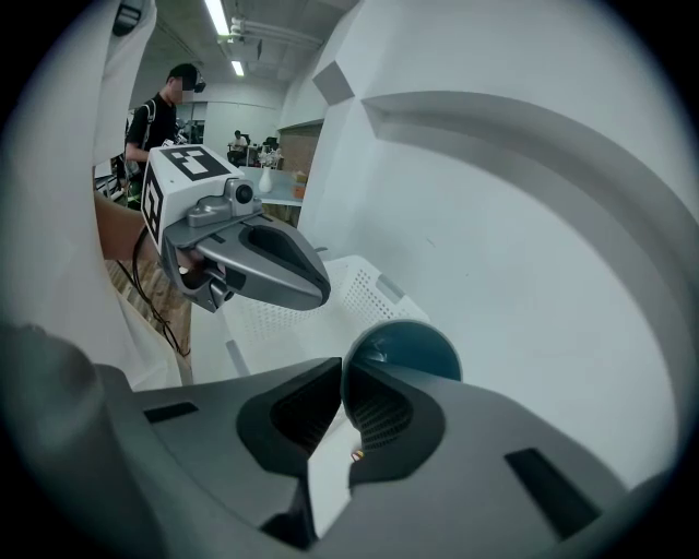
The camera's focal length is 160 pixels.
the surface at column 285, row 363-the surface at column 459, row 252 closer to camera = The surface at column 285, row 363
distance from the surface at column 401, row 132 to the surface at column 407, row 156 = 14.7 centimeters
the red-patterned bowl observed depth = Red-patterned bowl not found
